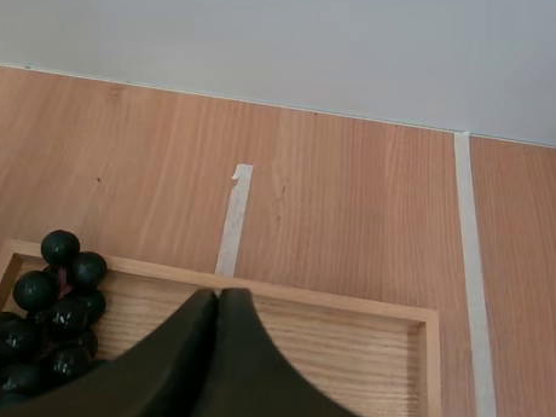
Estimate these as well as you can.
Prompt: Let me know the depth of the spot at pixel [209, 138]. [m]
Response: approximately 0.35 meters

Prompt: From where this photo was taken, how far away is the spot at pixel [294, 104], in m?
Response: approximately 0.37 meters

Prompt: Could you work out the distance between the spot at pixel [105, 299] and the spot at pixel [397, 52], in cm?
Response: approximately 24 centimeters

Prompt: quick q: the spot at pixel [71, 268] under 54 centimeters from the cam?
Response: yes

